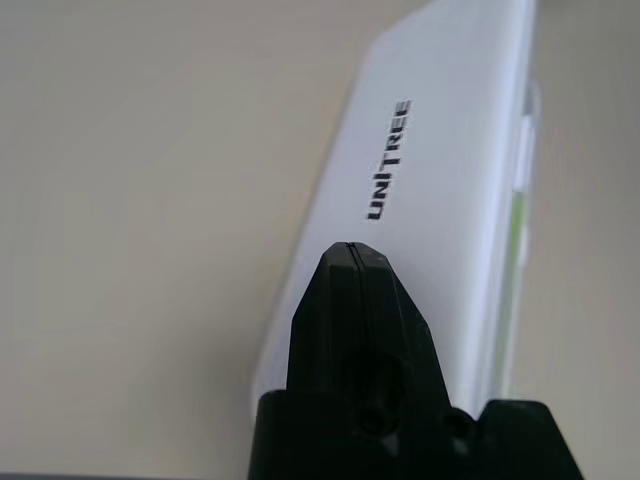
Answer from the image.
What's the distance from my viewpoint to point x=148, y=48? 26.7cm
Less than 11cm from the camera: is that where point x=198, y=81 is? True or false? false
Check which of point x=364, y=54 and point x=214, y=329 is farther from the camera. point x=364, y=54
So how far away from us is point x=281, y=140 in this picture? 21.1cm
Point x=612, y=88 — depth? 21.3cm
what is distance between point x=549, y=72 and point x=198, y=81 20.6cm
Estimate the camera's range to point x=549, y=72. 22.1cm
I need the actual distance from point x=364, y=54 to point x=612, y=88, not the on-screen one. 13.7cm
